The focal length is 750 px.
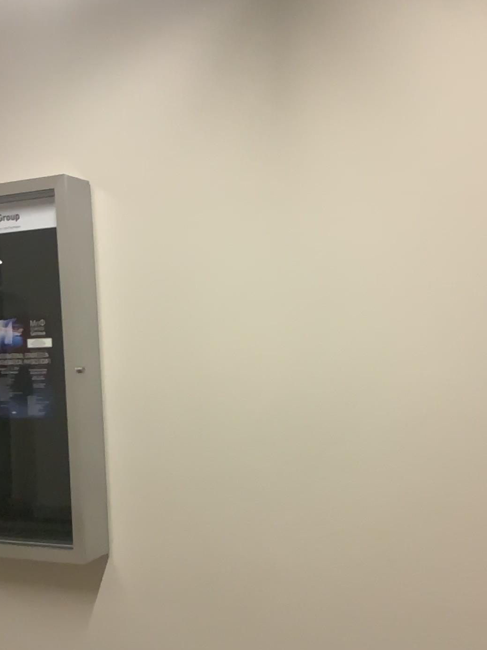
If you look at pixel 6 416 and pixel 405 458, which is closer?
pixel 405 458

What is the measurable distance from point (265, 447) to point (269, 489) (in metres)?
0.15

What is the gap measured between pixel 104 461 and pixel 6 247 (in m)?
0.96

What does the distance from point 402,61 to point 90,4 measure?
1.30 m

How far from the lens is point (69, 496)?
9.69ft

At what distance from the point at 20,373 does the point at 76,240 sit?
626 millimetres

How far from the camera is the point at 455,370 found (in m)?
2.42

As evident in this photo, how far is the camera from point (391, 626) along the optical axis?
2512mm

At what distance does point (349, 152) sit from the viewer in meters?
2.56

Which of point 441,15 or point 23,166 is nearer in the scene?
point 441,15

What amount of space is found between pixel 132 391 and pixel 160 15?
4.70 feet

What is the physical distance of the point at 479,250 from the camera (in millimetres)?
2387

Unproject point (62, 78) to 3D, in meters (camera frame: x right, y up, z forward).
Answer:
(-0.73, 0.99, 3.05)

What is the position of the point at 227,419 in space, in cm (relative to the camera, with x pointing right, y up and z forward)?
(-6, -35, 276)

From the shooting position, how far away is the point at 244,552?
2739 mm

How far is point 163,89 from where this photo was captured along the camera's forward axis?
2859 millimetres

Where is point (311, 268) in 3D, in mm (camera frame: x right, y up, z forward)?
(238, 197, 2623)

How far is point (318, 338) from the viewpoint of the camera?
2.61m

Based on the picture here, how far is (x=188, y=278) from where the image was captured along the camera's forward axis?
111 inches

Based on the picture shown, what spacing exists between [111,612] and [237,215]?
1.65 m
